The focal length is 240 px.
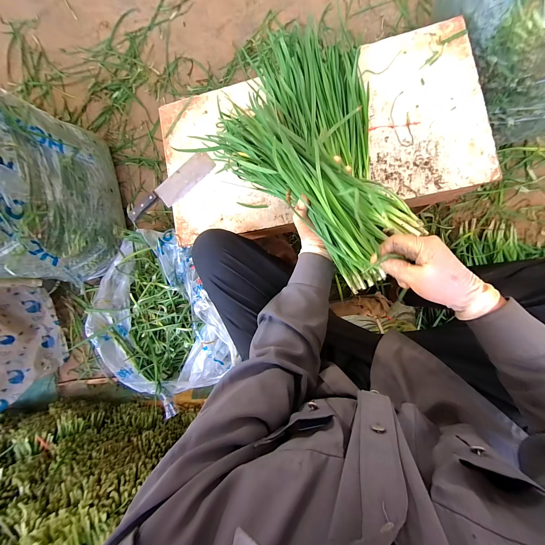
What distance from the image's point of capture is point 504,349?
12.34 inches

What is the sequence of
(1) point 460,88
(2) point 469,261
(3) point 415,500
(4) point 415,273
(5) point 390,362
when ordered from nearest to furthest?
(3) point 415,500 < (4) point 415,273 < (5) point 390,362 < (1) point 460,88 < (2) point 469,261

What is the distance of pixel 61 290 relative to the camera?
1023 millimetres

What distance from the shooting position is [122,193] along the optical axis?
1029 mm

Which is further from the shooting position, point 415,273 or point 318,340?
point 318,340

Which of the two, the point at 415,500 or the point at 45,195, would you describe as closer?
the point at 415,500

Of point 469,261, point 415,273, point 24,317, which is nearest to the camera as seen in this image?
point 415,273

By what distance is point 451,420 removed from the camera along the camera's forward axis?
0.372 meters

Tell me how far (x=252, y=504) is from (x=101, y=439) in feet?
2.972

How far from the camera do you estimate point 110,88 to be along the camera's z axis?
1.071 m

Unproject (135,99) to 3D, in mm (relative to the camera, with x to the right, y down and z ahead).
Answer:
(-587, -741, 1047)

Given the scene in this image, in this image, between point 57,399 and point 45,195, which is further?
point 57,399

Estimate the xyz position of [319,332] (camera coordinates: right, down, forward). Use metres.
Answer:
(0.086, 0.108, 0.443)

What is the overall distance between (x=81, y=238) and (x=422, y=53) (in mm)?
1069

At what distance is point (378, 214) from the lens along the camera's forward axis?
1.344ft

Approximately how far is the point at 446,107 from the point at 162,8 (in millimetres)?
1253

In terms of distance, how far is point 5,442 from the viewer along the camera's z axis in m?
0.824

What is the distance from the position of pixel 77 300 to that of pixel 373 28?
157.4cm

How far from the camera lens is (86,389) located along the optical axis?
1.054 m

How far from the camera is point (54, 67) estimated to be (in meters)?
1.140

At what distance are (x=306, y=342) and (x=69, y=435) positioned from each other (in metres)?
0.963

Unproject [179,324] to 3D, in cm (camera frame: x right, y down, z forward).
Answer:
(-31.4, 17.7, 82.7)

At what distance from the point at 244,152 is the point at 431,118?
1.471ft
